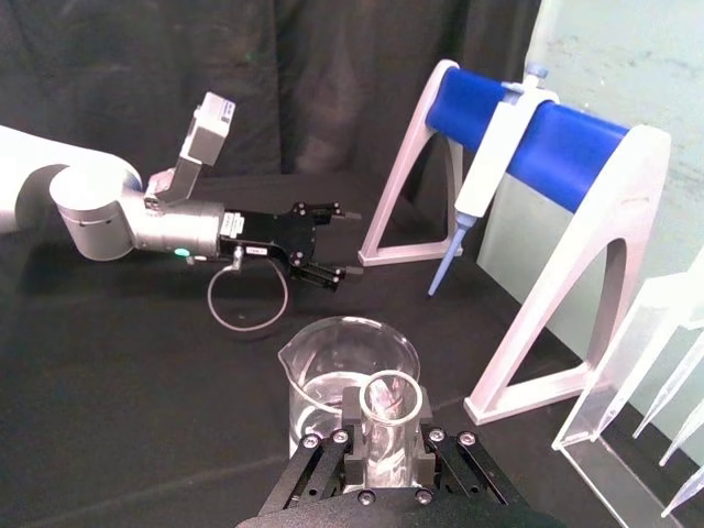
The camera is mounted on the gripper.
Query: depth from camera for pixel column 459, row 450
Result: About 13.4cm
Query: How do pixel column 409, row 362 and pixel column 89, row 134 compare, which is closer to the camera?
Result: Pixel column 409, row 362
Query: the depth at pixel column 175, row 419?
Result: About 38.4cm
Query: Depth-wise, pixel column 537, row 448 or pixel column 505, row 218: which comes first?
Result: Pixel column 537, row 448
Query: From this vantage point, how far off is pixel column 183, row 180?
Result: About 37.3cm
